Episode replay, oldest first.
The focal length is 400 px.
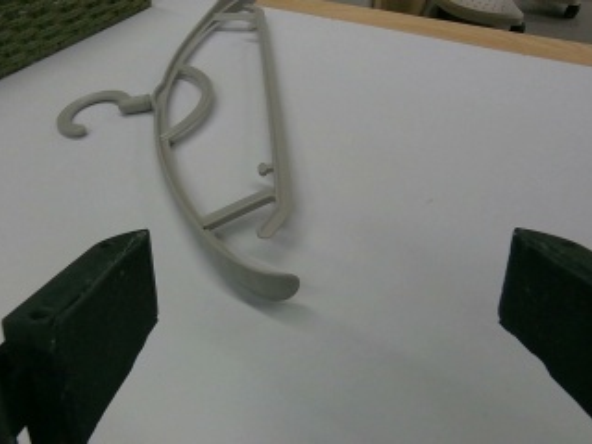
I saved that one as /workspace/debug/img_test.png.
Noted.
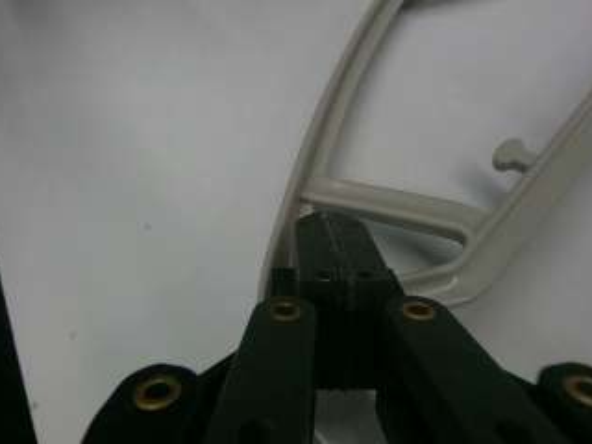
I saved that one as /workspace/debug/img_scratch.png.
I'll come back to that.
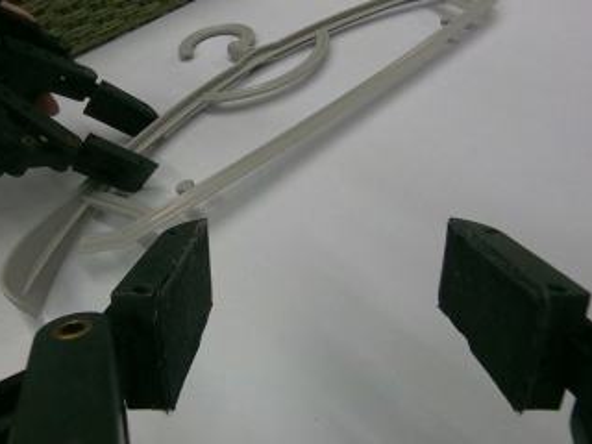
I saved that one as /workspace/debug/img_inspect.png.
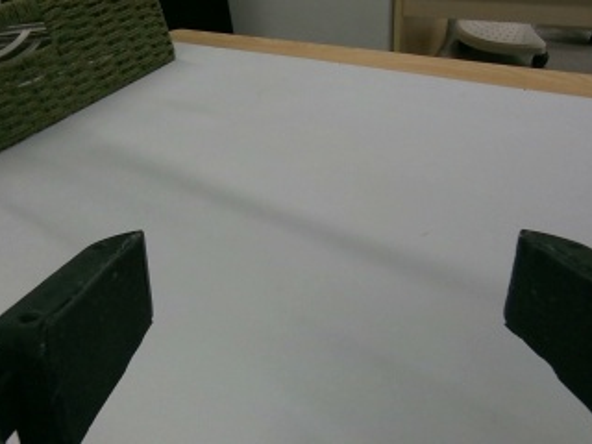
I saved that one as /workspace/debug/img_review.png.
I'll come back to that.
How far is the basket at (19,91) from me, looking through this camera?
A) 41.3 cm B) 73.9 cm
A)
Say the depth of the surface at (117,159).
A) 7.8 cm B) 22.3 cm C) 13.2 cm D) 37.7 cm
D)
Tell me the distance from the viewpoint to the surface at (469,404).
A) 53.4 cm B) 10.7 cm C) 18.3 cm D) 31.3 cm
C)
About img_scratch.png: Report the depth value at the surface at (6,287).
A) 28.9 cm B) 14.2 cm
B)
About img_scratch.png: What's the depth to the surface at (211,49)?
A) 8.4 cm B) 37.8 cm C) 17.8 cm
C)
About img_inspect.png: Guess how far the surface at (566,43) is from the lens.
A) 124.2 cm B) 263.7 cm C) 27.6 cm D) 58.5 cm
C)
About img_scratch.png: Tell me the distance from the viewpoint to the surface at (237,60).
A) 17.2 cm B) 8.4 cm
A)
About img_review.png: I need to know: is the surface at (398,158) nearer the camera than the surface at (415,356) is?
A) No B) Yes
A)
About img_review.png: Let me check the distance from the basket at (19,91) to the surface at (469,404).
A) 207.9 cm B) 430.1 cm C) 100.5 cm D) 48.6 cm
D)
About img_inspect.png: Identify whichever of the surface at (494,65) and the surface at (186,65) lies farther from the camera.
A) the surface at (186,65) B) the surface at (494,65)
A)
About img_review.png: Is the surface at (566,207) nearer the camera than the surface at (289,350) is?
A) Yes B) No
B)
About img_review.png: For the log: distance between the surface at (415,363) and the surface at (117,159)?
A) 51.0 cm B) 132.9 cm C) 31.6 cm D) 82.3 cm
C)
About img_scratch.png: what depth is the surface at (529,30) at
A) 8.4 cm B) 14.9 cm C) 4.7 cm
B)
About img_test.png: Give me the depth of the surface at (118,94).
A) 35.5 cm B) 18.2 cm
A)
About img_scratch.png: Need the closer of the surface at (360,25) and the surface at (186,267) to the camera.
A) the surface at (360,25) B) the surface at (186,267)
B)
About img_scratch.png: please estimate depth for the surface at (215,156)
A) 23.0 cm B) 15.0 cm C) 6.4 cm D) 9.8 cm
B)
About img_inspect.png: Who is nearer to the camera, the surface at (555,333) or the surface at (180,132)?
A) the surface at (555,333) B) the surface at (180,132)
A)
